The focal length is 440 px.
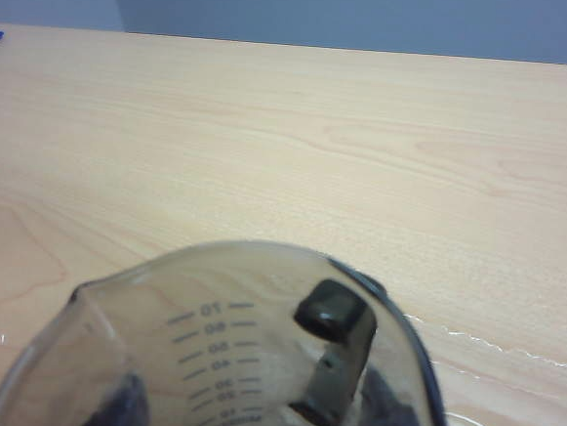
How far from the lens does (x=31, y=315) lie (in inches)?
7.51

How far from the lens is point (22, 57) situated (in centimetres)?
57.0

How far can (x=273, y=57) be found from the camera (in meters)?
0.478

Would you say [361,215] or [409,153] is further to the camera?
[409,153]

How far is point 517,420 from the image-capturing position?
13.3 centimetres

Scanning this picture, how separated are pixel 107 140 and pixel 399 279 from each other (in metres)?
0.246

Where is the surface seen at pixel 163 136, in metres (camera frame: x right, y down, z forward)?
(-0.089, -0.057, 0.332)

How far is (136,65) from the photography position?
0.493m

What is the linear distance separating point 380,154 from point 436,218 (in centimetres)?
7.3

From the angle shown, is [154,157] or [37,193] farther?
[154,157]

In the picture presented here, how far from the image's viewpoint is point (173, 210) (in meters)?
0.248

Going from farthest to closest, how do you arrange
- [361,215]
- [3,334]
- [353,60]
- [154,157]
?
[353,60], [154,157], [361,215], [3,334]

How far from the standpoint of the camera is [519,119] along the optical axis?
0.301 metres

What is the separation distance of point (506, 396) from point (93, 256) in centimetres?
18.6

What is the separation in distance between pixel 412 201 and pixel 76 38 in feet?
1.914

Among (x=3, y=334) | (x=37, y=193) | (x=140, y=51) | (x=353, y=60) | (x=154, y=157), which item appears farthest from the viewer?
(x=140, y=51)

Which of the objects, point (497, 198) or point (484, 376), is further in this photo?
point (497, 198)

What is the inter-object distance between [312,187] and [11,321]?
157mm

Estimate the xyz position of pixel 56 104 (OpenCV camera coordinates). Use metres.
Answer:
(-0.206, -0.099, 0.411)

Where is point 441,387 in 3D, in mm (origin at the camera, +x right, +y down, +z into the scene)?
(52, 57, 145)

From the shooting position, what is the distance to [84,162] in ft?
1.007

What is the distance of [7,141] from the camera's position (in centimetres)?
35.0

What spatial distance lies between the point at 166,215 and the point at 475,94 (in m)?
0.256
